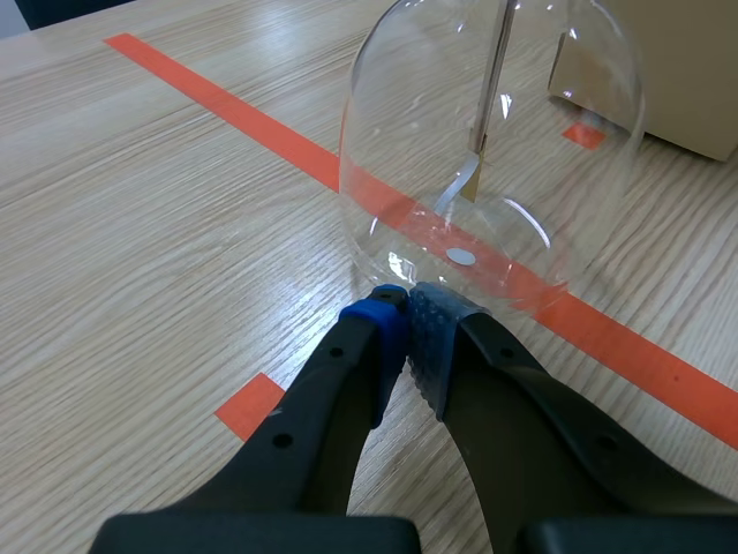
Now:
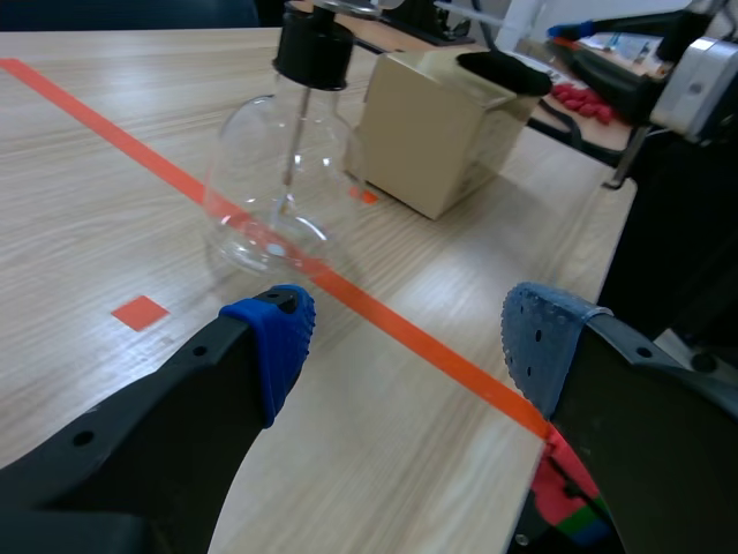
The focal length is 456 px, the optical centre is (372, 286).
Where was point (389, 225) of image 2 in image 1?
[641, 185]
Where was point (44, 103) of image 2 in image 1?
[152, 80]
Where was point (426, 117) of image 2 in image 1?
out of view
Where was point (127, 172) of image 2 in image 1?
[242, 158]
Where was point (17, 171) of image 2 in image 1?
[114, 181]
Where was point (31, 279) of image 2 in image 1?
[115, 356]
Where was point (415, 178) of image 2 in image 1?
[688, 93]
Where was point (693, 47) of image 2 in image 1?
out of view
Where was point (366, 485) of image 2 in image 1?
out of view
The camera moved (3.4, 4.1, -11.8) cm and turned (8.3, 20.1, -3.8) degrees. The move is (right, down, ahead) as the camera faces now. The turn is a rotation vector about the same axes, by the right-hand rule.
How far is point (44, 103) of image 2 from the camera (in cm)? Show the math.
In image 1: (152, 80)
Lens distortion: small
With the camera's turn undone = (152, 80) rotated by (-8.3, -20.1, 3.8) degrees = (-55, 90)
Disparity in x = -55 - 44 = -99 px
Pixels from centre = -55 - 372 = -427 px
Depth = (focal length * move right - pixels from centre * move ahead) / disparity = (456 * 3.4 - (-427) * (-11.8)) / (-99) = (1550.4 - 5038.6) / (-99) = -3488.2 / (-99) = 35.2 cm
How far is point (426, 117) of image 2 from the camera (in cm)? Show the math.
In image 1: out of view, so can't triangulate
Estimated depth ~ 35.2 cm
